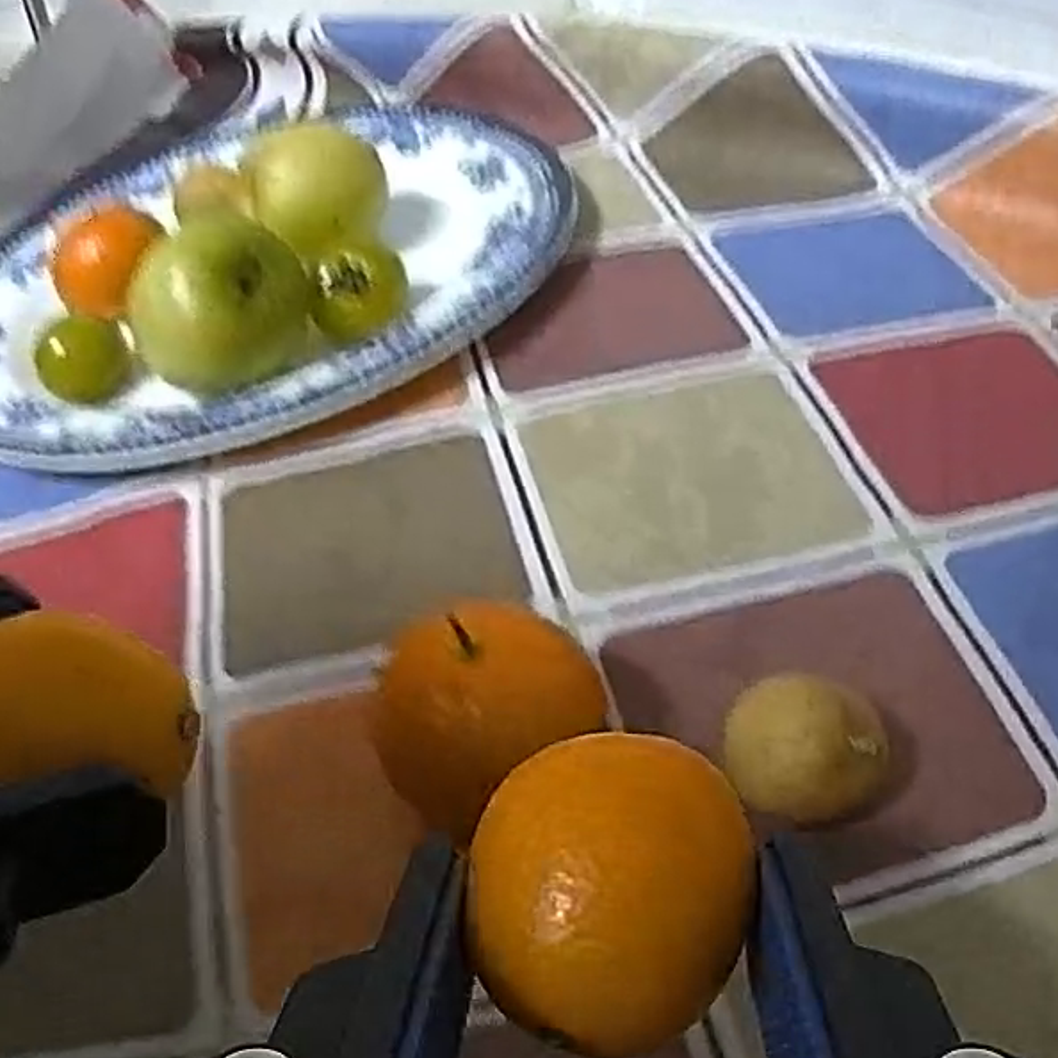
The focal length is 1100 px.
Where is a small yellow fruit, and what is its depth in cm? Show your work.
Pixel: (807, 748)
Opposite edges: (722, 749), (889, 749)
Span in pixels = 889 − 722 = 167 px
Physical span ≈ 2.9 cm
Distance from the camera = focal length × physical span / span in pixels = 1100 × 2.9 / 167 = 19.1 cm
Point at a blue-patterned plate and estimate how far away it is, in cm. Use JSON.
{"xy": [481, 202], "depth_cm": 34.9}
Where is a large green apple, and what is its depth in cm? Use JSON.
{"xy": [214, 291], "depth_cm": 26.3}
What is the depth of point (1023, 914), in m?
0.17
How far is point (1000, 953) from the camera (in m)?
0.17
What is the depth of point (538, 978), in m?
0.10
